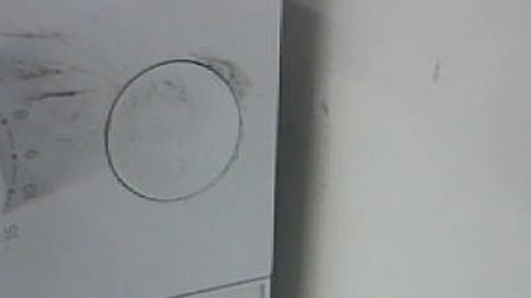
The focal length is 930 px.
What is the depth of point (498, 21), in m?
0.186
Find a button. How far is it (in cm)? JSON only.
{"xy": [172, 131], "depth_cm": 22.5}
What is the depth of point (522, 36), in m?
0.181
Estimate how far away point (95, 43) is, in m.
0.207
